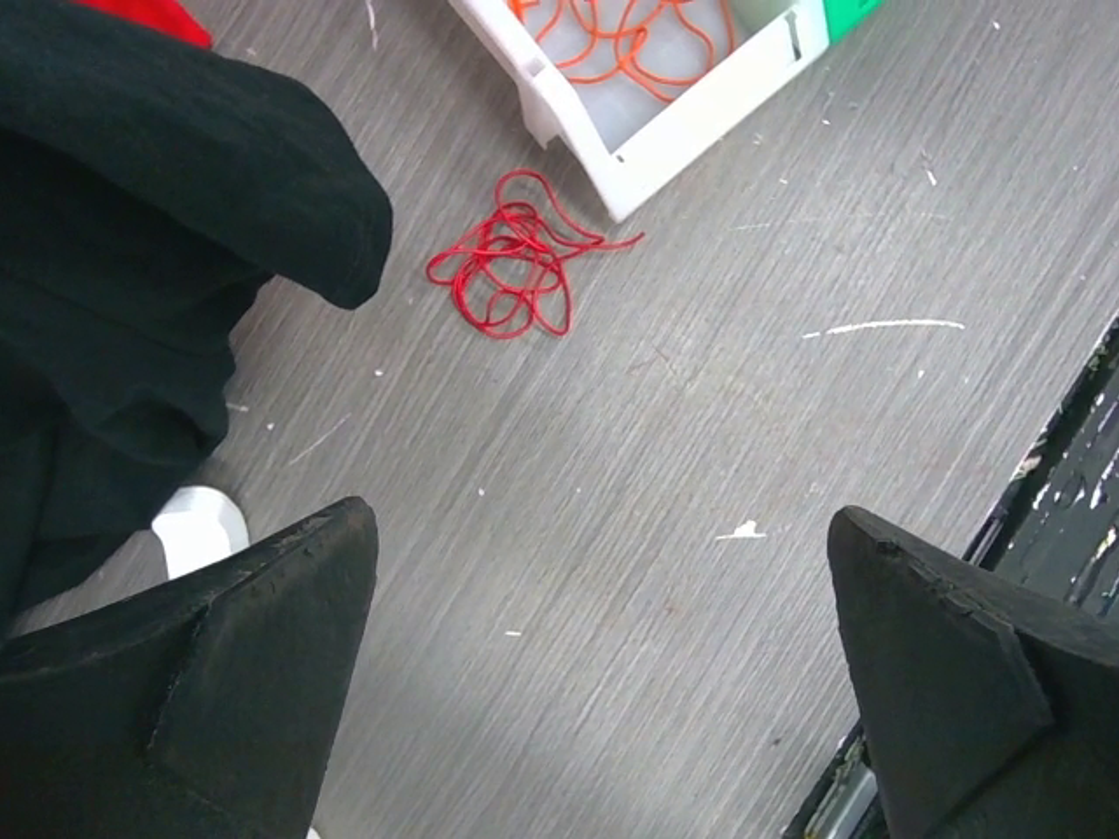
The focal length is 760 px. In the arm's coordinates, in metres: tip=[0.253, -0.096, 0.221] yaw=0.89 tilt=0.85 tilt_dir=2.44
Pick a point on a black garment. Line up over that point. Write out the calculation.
Black garment: at (32, 467)
Going straight down, the gripper lands at: (593, 452)
Gap right in the picture ≈ -0.226 m
Gap up in the picture ≈ -0.003 m
Picture right, in the arm's axes = (cos(yaw), sin(yaw)) = (cos(0.89), sin(0.89)) = (0.629, 0.777)
Picture up, in the arm's axes = (-sin(yaw), cos(yaw)) = (-0.777, 0.629)
Move = gap right × picture right + gap up × picture up = -0.226 × (0.629, 0.777) + (-0.003) × (-0.777, 0.629) = (-0.140, -0.177) m
New position = tip + move = (0.253, -0.096) + (-0.140, -0.177) = (0.113, -0.273) m
Length of the move = √((-0.140)² + (-0.177)²) = 0.226 m
Lined up before moving (within 0.02 m)? 0.226 ≥ 0.02, so no
